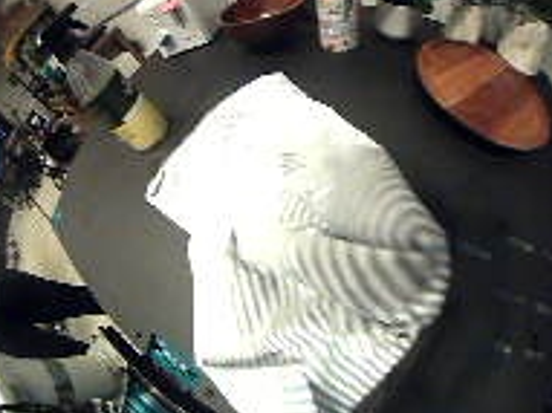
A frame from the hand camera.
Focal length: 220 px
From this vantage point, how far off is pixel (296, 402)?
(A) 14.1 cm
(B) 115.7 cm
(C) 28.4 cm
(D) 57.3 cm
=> A
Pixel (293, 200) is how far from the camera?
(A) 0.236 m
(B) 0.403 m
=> A
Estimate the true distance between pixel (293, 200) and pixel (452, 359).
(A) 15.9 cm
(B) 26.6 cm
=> B
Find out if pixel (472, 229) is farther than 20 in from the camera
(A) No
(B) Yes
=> A
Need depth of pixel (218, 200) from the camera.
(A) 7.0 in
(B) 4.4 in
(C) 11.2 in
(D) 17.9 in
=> C
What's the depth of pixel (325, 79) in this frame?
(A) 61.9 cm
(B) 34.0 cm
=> B
